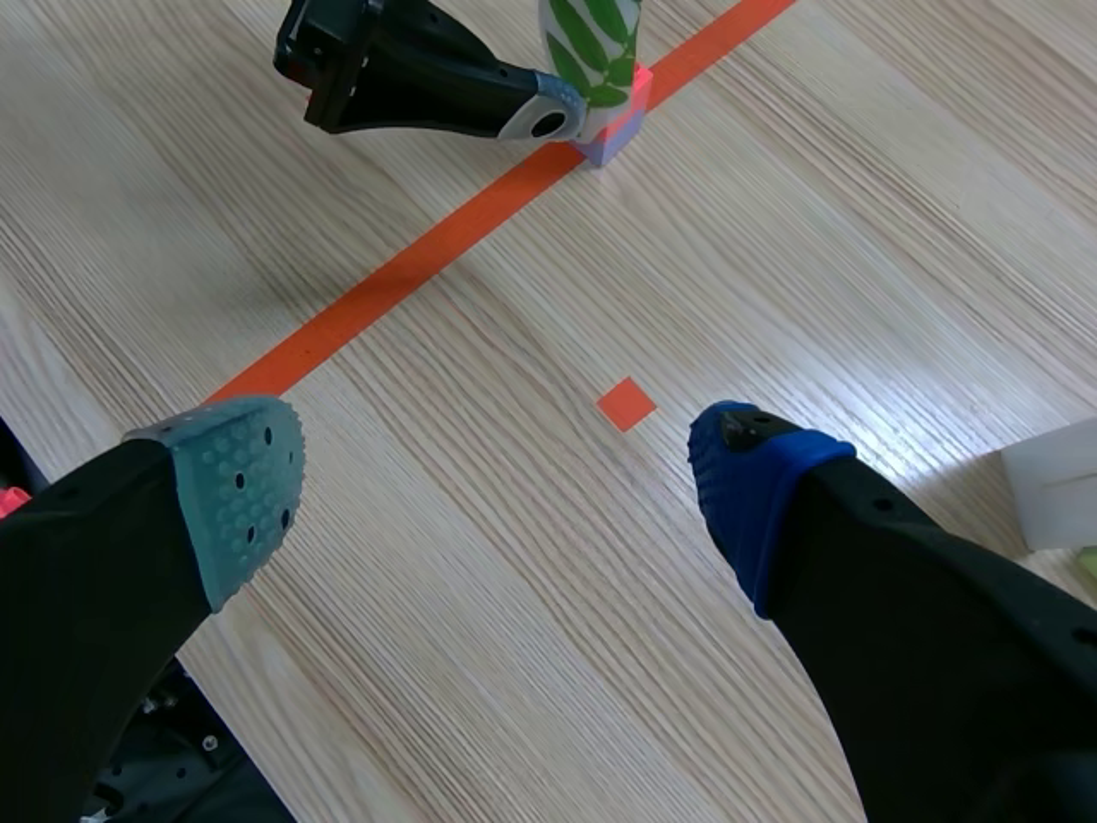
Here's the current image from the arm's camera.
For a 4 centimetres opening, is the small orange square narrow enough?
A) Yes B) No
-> A
